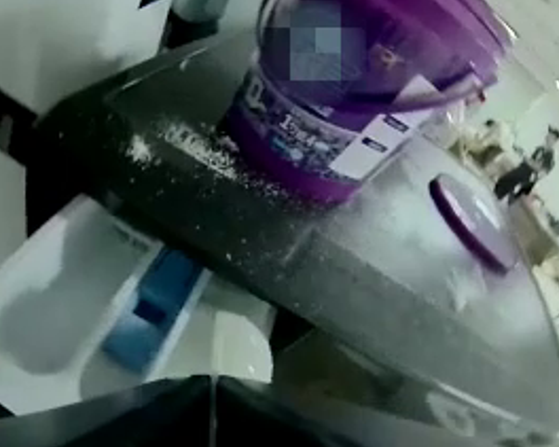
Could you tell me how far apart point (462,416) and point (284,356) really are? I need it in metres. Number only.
0.135
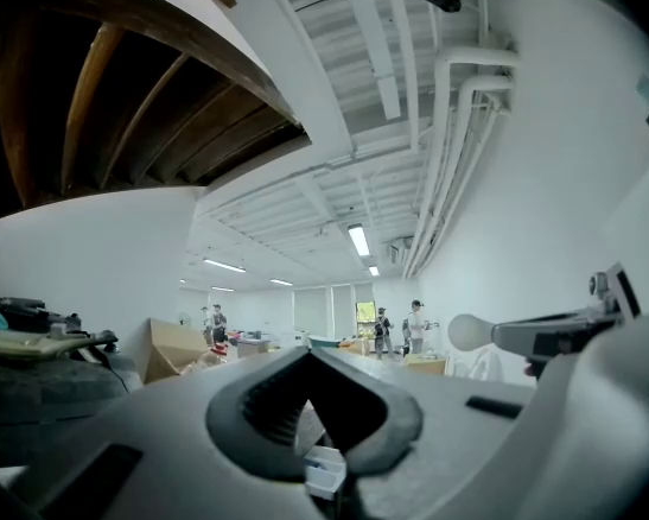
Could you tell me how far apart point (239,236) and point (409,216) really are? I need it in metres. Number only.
2.838
